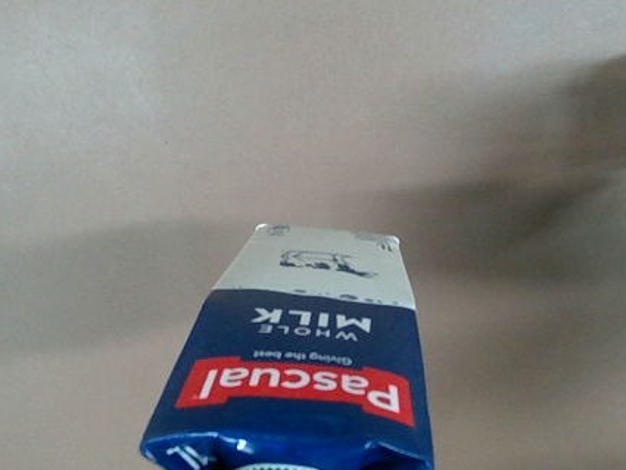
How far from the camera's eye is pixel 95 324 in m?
0.511

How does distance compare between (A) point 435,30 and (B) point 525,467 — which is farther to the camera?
(B) point 525,467

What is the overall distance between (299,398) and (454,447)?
0.480 m

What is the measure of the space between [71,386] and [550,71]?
50.1 cm

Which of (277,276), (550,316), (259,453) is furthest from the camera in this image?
(550,316)

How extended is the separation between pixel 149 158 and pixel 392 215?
0.680 feet

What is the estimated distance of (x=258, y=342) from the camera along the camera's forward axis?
143mm

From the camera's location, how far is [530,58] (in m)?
0.460

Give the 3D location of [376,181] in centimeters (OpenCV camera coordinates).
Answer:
(5.3, -4.4, 48.3)

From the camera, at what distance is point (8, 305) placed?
0.506m

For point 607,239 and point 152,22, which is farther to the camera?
point 607,239

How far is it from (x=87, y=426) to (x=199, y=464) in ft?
1.575

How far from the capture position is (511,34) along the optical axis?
45.6cm

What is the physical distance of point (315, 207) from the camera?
0.487 m

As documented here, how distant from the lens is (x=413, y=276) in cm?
50.3

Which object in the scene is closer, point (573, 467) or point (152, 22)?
point (152, 22)

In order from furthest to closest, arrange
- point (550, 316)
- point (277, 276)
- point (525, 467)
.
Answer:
point (525, 467) → point (550, 316) → point (277, 276)

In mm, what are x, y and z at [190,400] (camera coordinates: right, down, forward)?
(-26, 36, 121)

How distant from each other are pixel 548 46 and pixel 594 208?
142 millimetres

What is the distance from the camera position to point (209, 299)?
0.161 metres

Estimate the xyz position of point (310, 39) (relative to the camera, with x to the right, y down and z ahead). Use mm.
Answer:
(-2, -152, 455)

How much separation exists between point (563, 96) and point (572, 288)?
0.553 ft

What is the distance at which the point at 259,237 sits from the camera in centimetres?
20.8
